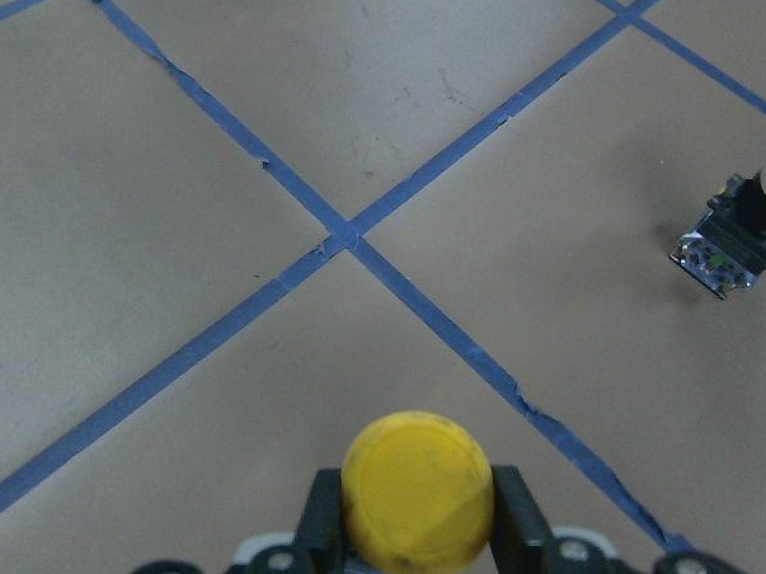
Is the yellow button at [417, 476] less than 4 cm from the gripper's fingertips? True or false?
True.
